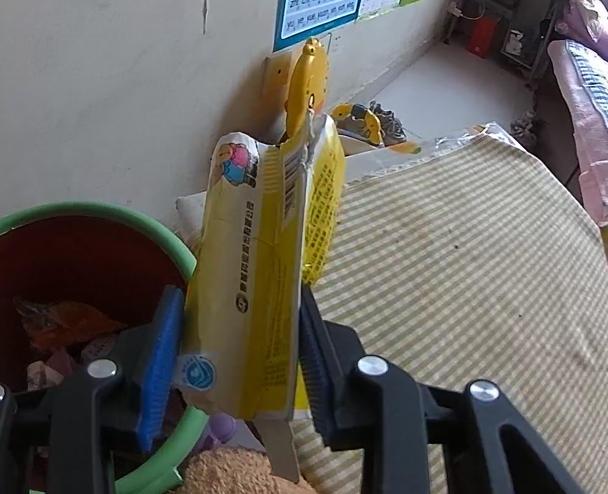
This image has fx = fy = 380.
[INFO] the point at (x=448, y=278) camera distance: 351 millimetres.
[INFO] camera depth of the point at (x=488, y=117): 1579 millimetres.
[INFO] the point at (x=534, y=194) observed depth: 470 millimetres.
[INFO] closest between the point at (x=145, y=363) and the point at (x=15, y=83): The point at (x=145, y=363).
